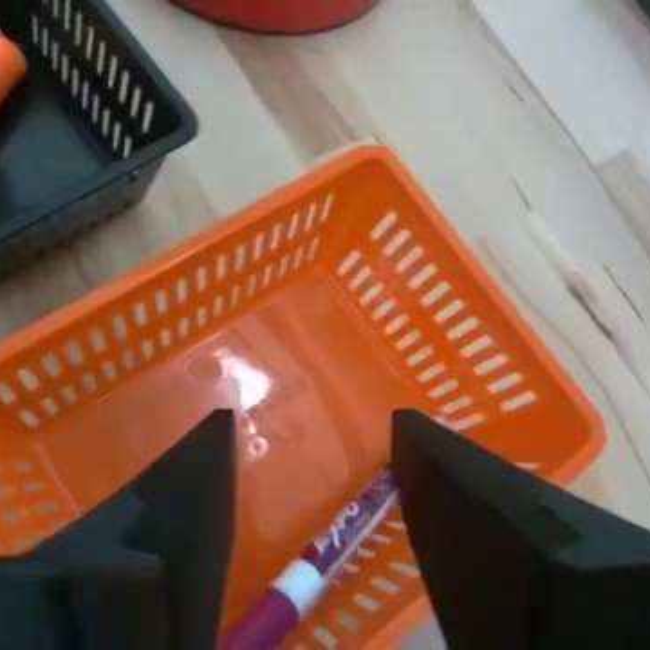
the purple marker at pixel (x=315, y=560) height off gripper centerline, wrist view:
Down: 6.7 centimeters
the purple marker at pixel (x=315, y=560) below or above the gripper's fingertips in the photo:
Below
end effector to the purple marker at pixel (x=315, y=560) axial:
3.9 centimeters
